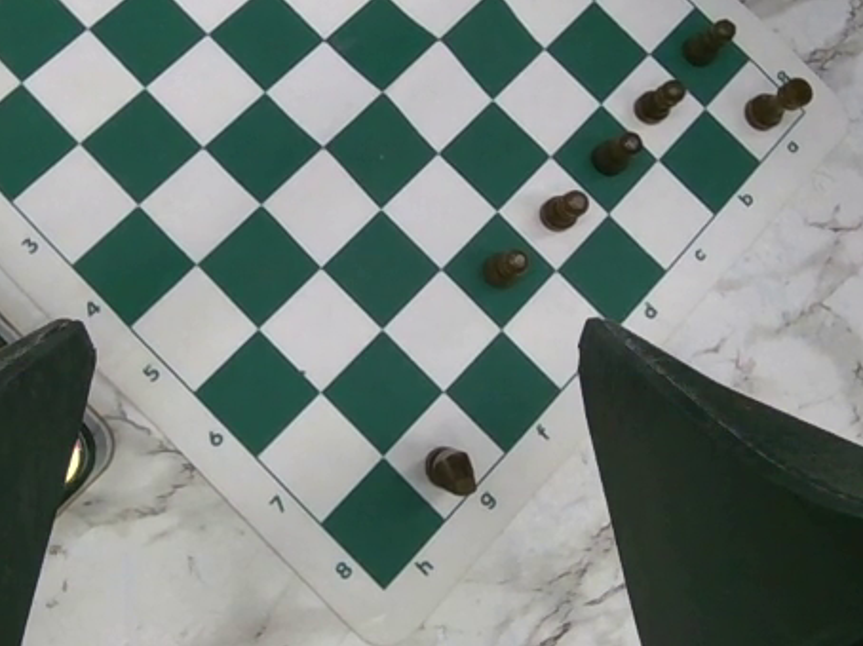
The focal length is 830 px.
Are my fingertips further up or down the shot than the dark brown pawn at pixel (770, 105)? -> down
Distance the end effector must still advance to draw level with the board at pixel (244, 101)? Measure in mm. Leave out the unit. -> 197
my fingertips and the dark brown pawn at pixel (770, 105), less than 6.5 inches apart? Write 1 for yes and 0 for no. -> 0
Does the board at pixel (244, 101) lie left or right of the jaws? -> left
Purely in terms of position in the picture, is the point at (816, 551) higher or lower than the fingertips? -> lower
